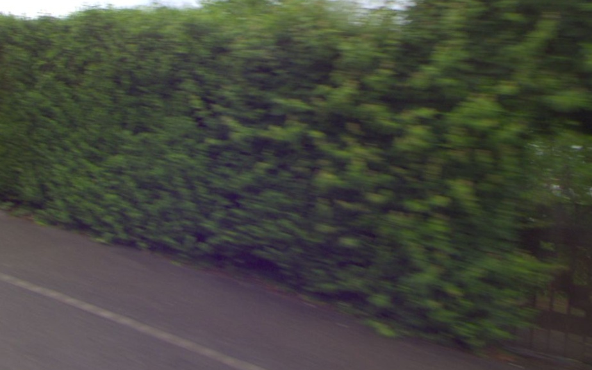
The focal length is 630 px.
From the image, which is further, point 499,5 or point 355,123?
point 355,123

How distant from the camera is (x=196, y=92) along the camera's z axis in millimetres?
6059

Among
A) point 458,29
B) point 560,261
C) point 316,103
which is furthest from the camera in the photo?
point 560,261

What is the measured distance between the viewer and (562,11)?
16.7 feet

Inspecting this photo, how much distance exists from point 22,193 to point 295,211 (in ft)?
11.0

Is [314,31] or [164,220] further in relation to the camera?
[164,220]

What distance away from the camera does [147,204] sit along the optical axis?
6.37m

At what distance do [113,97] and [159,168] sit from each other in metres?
0.92

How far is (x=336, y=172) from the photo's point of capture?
5642 millimetres

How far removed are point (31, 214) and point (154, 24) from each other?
8.53 feet

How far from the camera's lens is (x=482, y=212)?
5354mm

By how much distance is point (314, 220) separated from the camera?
18.9 feet

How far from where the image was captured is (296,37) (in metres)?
5.73

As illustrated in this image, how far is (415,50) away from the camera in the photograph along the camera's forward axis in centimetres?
549

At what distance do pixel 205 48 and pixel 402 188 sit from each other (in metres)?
2.24

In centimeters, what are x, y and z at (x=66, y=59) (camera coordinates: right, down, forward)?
(-249, -131, 651)

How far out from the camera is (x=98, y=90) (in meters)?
6.44

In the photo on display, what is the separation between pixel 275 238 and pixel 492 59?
7.52 ft

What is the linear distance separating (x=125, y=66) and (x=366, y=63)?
255 cm

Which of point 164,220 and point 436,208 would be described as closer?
point 436,208

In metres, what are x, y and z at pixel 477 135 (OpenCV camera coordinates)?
(1.40, -0.39, 5.31)

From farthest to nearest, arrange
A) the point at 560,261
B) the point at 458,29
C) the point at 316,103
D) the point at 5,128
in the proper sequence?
the point at 5,128 → the point at 560,261 → the point at 316,103 → the point at 458,29

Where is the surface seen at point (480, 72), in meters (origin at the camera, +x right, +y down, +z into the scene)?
(1.44, -0.87, 5.30)
